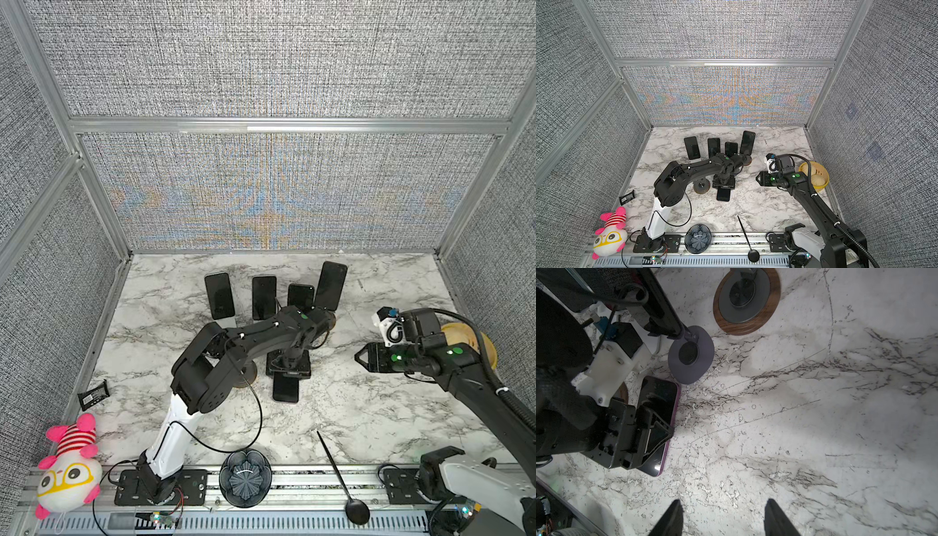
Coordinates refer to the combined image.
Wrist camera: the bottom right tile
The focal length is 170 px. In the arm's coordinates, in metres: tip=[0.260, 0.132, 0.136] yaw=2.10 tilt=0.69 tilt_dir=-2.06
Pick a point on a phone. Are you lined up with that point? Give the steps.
Phone: at (668, 394)
Where the gripper would land, going straight down: (765, 470)
Gap right in the image ≈ -0.150 m
Gap up in the image ≈ 0.100 m
Image right, in the arm's axes = (cos(yaw), sin(yaw)) = (cos(2.10), sin(2.10)) = (-0.505, 0.863)
Image up, in the arm's axes = (-sin(yaw), cos(yaw)) = (-0.863, -0.505)
Move = gap right * image right + gap up * image up = -0.150 * (-0.505, 0.863) + 0.100 * (-0.863, -0.505) = (-0.011, -0.180) m
Goal = tip + move = (0.260, 0.132) + (-0.011, -0.180) = (0.249, -0.048) m
Distance to move = sqrt((-0.011)^2 + (-0.180)^2) = 0.180 m
Lined up (within 0.02 m)? 0.180 >= 0.02, so no
